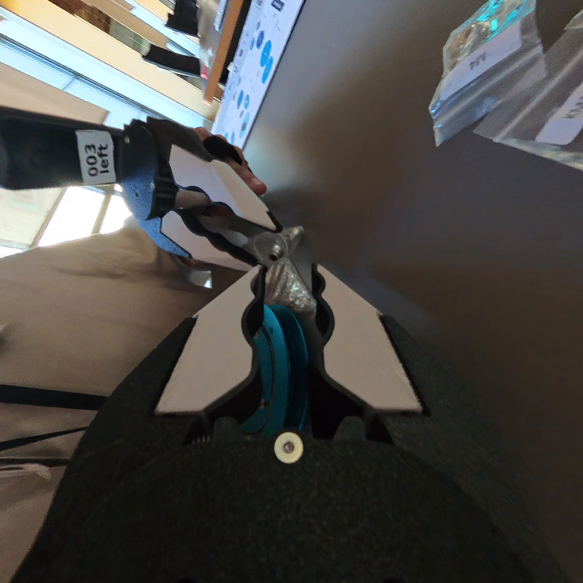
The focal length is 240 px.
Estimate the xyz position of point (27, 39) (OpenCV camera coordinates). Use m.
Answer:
(-3.343, -3.189, 3.097)

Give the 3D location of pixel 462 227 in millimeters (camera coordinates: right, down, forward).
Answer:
(74, -28, 106)

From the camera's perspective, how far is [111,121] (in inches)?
128.83

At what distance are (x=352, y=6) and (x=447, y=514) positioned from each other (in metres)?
0.319

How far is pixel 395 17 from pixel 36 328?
502 mm

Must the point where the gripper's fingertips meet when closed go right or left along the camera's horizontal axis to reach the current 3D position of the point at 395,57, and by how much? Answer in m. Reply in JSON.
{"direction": "right", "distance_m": 0.066}

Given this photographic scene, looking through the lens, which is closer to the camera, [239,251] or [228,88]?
[239,251]

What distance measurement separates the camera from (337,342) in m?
0.083

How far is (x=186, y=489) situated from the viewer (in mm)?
45

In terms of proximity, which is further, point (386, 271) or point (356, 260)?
point (356, 260)

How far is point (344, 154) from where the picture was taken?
18.1cm

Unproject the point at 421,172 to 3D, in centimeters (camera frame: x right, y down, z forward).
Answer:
(6.7, -6.2, 12.6)

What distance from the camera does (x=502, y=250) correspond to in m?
0.093

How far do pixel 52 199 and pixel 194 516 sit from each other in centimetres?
271.5

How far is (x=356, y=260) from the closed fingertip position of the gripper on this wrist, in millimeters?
42

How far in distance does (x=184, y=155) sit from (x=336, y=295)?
5.98 inches

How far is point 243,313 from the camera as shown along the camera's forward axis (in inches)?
3.75

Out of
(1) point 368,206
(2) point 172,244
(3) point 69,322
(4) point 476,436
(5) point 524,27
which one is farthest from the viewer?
(3) point 69,322

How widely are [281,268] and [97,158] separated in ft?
0.545

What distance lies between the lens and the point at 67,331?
34.4cm

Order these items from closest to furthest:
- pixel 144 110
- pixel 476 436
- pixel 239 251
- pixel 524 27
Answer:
pixel 476 436 < pixel 524 27 < pixel 239 251 < pixel 144 110

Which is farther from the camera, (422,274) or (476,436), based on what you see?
(422,274)

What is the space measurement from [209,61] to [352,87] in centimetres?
106.2

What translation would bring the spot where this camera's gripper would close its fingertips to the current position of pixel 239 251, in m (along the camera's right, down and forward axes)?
(-0.038, -0.015, 0.029)

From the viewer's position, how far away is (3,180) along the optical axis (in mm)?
144

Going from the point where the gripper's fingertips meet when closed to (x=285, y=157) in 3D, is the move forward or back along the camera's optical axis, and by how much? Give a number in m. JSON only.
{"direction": "forward", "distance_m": 0.110}

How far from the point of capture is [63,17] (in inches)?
119.72
